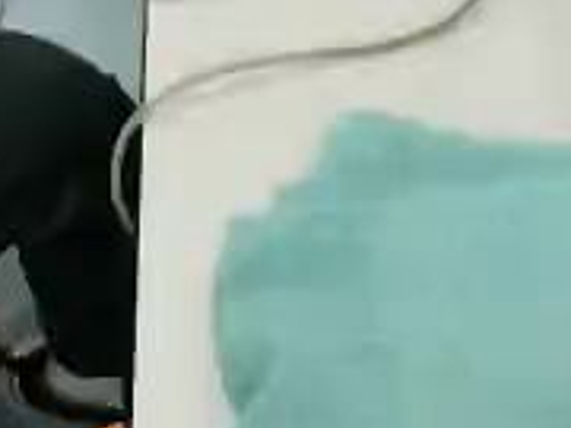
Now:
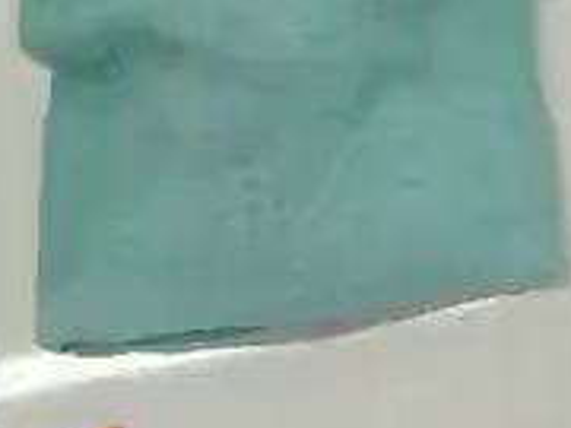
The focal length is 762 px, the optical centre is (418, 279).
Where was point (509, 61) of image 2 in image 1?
out of view
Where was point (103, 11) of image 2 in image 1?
out of view
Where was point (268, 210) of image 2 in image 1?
out of view
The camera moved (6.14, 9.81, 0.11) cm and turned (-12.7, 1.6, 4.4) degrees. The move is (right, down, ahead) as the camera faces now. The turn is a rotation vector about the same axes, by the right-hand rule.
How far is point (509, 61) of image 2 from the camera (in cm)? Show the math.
In image 1: out of view, so can't triangulate
Depth by eye: about 23.4 cm
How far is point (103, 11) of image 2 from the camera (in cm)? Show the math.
In image 1: out of view, so can't triangulate
Depth by eye: about 24.3 cm
